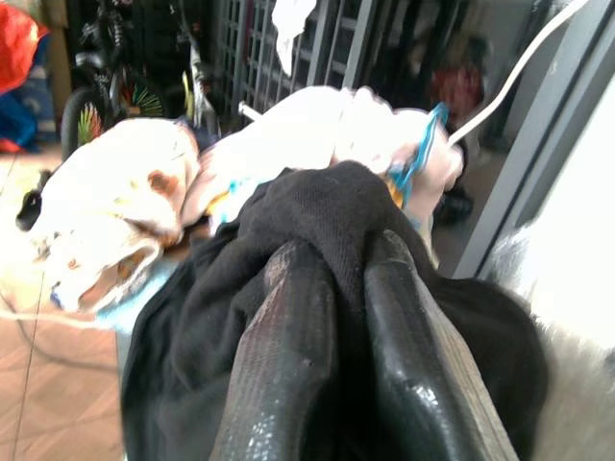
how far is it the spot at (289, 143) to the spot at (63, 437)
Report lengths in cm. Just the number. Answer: 86.7
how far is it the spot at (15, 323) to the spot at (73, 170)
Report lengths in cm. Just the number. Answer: 86.2
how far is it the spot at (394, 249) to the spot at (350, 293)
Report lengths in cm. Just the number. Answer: 1.5
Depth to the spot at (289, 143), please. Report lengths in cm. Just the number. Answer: 38.5
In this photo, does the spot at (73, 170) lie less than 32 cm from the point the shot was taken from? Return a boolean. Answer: False
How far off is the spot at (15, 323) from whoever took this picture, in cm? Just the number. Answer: 104.5
